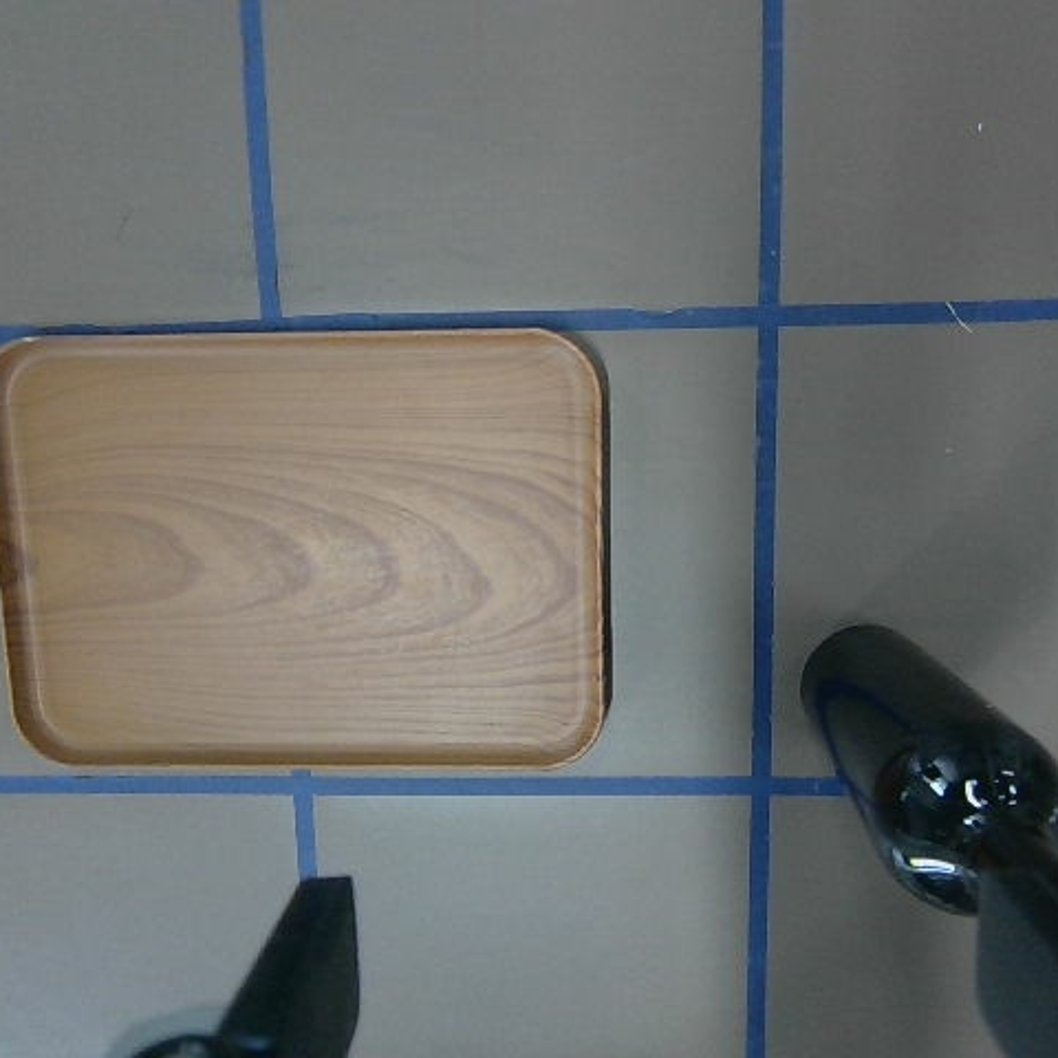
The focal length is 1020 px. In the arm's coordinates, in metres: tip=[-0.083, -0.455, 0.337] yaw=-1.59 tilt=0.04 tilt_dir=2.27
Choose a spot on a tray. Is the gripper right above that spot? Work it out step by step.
Tray: pixel (289, 549)
Where the gripper would land: (634, 546)
Offset right in the image ~ -0.175 m
Offset up in the image ~ 0.001 m
Image right, in the arm's axes = (cos(yaw), sin(yaw)) = (cos(-1.59), sin(-1.59)) = (-0.019, -1.000)
Image up, in the arm's axes = (-sin(yaw), cos(yaw)) = (1.000, -0.019)
Move = offset right * image right + offset up * image up = -0.175 * (-0.019, -1.000) + 0.001 * (1.000, -0.019) = (0.004, 0.175) m
New position = tip + move = (-0.083, -0.455) + (0.004, 0.175) = (-0.079, -0.280) m
Distance to move = sqrt(0.004**2 + 0.175**2) = 0.175 m
Lined up (within 0.02 m)? 0.175 >= 0.02, so no
